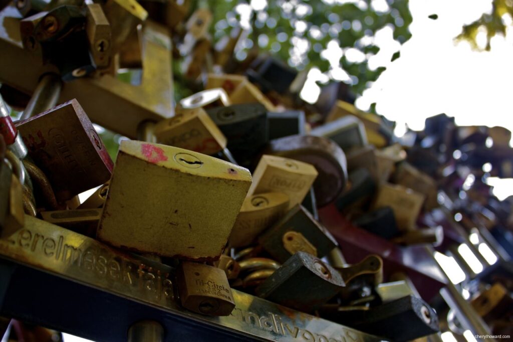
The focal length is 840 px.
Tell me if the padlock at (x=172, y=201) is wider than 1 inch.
Yes.
